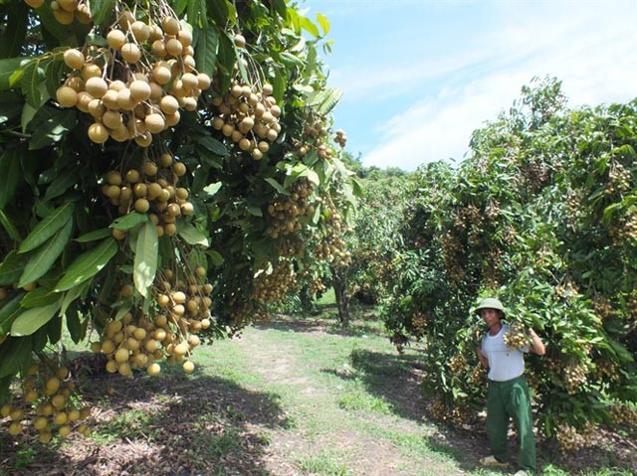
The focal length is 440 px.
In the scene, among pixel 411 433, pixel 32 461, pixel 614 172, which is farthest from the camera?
pixel 411 433

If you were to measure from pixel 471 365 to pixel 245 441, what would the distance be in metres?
2.68

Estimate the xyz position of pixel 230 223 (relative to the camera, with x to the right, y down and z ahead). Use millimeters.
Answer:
(-473, -80, 2344)

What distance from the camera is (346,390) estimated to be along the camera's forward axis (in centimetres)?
624

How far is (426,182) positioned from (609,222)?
2.98m

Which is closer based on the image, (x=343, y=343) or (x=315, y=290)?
(x=315, y=290)

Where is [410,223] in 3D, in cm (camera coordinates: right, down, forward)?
(146, -24, 692)

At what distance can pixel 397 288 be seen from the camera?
6.64m

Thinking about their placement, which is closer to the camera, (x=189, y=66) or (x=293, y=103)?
(x=189, y=66)

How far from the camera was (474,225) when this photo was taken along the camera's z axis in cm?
477

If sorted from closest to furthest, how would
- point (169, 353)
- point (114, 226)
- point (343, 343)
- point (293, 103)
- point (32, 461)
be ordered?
point (114, 226) → point (169, 353) → point (293, 103) → point (32, 461) → point (343, 343)

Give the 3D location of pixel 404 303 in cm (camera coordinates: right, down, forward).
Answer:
(118, 90, 600)

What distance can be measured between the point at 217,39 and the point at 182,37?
316 millimetres

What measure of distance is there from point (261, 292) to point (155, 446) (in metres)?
1.53

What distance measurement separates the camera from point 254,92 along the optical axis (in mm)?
1736

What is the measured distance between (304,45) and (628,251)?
10.9 ft

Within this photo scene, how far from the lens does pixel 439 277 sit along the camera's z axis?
5926 mm

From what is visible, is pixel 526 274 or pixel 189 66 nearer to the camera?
pixel 189 66

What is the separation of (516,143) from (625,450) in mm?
3671

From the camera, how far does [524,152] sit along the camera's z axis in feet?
17.3

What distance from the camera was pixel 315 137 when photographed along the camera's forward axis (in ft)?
7.18

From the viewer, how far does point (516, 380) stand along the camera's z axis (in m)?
3.92

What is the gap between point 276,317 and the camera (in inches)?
636
